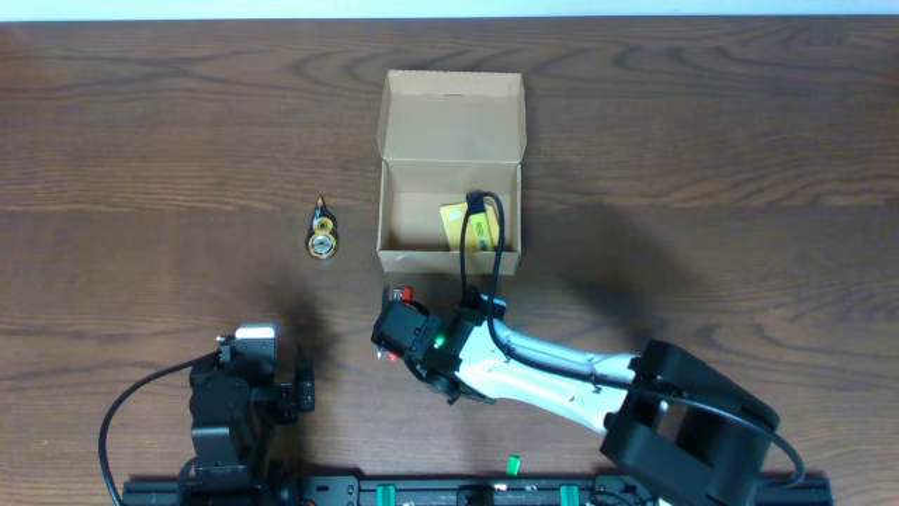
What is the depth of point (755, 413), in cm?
46.4
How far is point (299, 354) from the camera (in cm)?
78.5
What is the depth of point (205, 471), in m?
0.61
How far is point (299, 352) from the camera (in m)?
0.80
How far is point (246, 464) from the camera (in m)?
0.61
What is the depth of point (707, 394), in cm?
45.2
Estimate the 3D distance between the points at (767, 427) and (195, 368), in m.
0.58
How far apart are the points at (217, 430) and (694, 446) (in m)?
0.41
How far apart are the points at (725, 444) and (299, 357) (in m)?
0.49
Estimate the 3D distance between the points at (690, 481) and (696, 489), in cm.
0.7
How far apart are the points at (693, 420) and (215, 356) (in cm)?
54.2
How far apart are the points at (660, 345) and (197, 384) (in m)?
0.53
